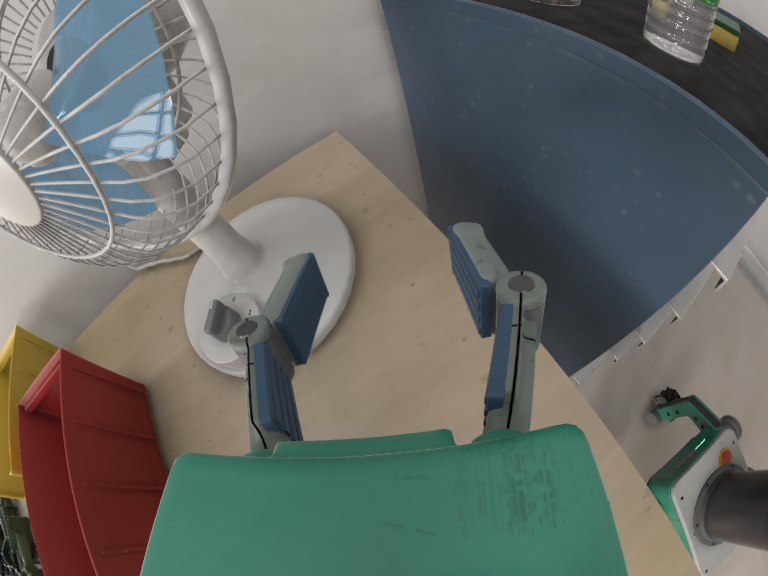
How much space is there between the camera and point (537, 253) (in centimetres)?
41.1

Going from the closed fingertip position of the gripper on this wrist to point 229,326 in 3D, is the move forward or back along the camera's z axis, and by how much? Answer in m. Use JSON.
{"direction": "forward", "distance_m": 0.130}

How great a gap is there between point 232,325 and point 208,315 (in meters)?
0.02

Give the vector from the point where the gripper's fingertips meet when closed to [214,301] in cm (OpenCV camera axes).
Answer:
(-14.6, 1.7, 12.9)

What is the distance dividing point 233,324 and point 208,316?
0.02 meters

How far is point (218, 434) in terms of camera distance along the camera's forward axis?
26.6 cm

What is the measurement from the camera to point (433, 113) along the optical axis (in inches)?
16.65

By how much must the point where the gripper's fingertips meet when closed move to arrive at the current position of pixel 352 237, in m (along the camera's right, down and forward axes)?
(-0.032, -0.047, 0.205)

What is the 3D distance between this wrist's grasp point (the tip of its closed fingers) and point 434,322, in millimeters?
155

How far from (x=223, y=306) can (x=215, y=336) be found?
1.08 inches

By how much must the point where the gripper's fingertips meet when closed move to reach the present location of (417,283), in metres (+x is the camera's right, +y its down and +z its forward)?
(0.030, 0.001, 0.165)

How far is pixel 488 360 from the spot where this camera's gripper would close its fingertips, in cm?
15.8

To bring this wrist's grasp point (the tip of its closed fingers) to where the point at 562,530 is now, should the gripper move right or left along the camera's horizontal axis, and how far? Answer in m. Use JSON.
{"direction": "right", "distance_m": 0.021}

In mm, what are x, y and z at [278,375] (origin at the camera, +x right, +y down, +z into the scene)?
(-31, 26, 90)

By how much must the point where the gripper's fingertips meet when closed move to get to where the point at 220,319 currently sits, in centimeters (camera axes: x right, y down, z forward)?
(-14.2, 3.2, 13.3)

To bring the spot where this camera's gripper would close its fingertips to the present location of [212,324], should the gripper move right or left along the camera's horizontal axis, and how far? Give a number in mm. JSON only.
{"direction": "left", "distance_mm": 144}

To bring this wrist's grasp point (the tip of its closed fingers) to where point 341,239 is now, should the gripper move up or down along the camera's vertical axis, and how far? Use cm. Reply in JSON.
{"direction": "up", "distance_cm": 4.2}

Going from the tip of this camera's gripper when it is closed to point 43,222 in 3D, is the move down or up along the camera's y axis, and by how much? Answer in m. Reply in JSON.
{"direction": "up", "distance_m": 0.030}

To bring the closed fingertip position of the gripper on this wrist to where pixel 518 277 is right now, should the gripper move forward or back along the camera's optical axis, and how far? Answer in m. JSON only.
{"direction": "back", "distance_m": 0.039}

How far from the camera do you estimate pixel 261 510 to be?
3.7 centimetres
